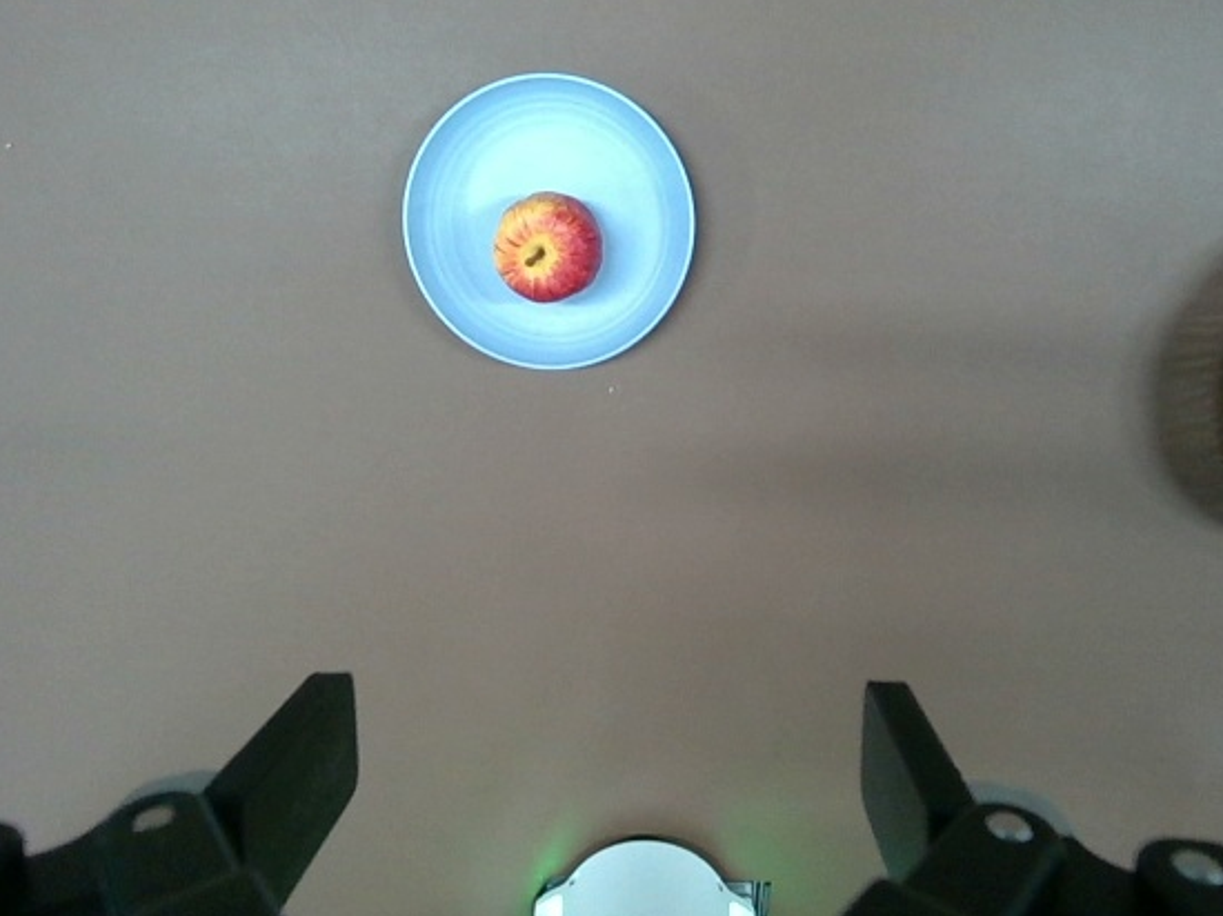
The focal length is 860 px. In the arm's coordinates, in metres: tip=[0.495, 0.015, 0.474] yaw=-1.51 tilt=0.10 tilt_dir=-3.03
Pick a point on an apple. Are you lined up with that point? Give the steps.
Apple: at (548, 239)
Going straight down, the gripper lands at: (647, 367)
Error right in the image ~ -0.060 m
Error up in the image ~ 0.094 m
Image right, in the arm's axes = (cos(yaw), sin(yaw)) = (cos(-1.51), sin(-1.51)) = (0.061, -0.998)
Image up, in the arm's axes = (-sin(yaw), cos(yaw)) = (0.998, 0.061)
Move = error right * image right + error up * image up = -0.060 * (0.061, -0.998) + 0.094 * (0.998, 0.061) = (0.090, 0.066) m
Target = tip + move = (0.495, 0.015) + (0.090, 0.066) = (0.585, 0.081) m
Distance to move = sqrt(0.090**2 + 0.066**2) = 0.112 m
Lined up (within 0.02 m)? 0.112 >= 0.02, so no
